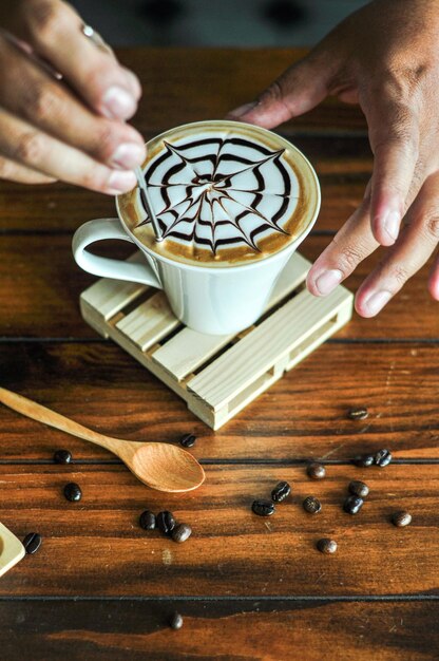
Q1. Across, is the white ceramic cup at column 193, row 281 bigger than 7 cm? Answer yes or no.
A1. yes

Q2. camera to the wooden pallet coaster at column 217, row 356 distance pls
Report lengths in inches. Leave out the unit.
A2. 25.1

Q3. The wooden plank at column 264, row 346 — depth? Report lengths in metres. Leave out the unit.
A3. 0.616

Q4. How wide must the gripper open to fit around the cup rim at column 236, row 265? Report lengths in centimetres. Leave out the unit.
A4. 9.1

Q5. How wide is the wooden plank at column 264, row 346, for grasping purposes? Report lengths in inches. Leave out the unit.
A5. 0.9

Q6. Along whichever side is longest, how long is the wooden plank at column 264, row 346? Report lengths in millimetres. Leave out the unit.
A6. 91

